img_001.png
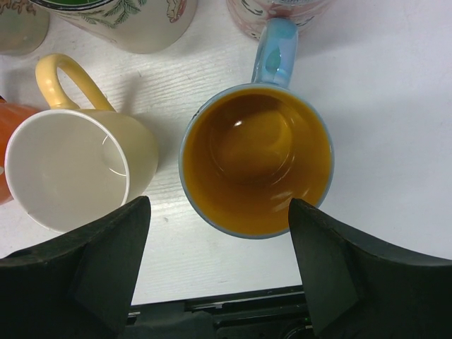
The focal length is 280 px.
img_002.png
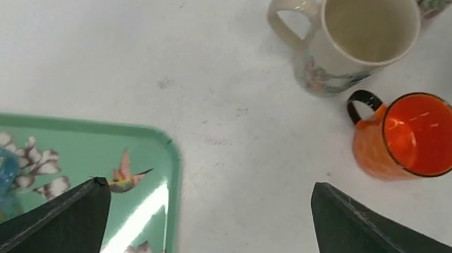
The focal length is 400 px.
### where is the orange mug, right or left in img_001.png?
left

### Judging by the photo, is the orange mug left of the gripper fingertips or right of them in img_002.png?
right

